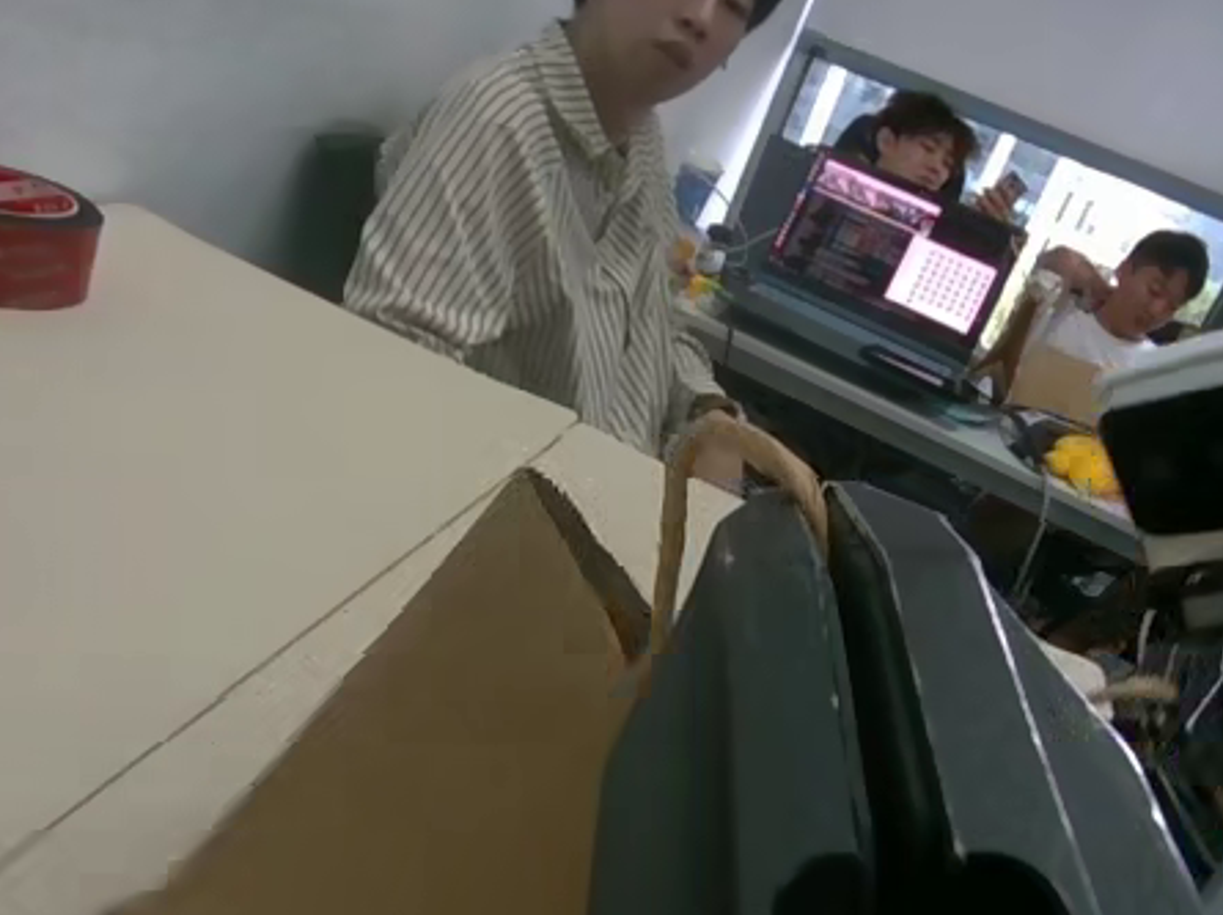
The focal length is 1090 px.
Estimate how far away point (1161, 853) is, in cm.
6.1
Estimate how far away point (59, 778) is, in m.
0.320
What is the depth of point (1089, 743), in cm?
6.6
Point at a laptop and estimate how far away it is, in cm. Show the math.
Location: (880, 270)
Edge pixels: (782, 227), (985, 318)
Apparent span = sqrt((985 - 782)**2 + (318 - 227)**2) = 222 px
Physical span ~ 28.3 cm
Depth = focal length * physical span / apparent span = 1090 * 28.3 / 222 = 139.0 cm
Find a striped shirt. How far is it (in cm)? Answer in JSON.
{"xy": [515, 243], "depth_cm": 92.3}
